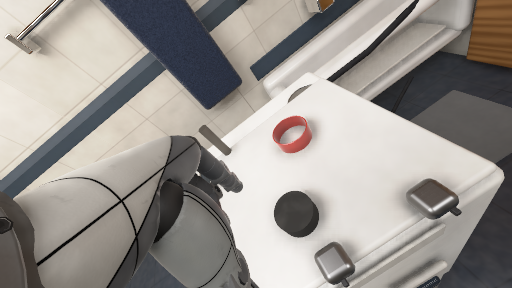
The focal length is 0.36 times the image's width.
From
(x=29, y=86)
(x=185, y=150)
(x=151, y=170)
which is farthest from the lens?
(x=29, y=86)

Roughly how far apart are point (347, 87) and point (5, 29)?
1.839 m

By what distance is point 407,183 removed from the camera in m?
0.351

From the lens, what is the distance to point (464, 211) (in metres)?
0.343

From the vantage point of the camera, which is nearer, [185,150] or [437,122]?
[185,150]

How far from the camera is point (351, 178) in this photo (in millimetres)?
408

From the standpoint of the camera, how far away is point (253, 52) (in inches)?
51.49

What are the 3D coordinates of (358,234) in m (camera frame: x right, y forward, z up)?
(0.178, 0.344, -0.157)

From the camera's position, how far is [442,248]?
0.475 meters

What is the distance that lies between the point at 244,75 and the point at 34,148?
1.359 m

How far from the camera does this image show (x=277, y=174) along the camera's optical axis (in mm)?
514

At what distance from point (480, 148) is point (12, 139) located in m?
2.546

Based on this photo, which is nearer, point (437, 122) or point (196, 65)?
point (196, 65)

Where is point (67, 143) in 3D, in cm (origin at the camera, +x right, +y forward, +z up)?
(-117.1, 123.3, 0.3)

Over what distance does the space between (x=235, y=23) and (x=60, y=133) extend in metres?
1.234

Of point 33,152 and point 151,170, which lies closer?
point 151,170

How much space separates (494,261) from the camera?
798 millimetres

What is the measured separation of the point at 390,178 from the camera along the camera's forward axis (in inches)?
14.56

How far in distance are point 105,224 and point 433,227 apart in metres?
0.454

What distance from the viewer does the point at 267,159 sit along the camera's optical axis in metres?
0.564

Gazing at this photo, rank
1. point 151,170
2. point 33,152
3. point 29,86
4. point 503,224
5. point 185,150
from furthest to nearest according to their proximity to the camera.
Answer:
point 33,152, point 29,86, point 503,224, point 185,150, point 151,170

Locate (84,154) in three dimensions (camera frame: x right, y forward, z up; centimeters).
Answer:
(-113.0, 130.9, -6.9)

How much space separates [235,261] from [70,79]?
1.445 metres
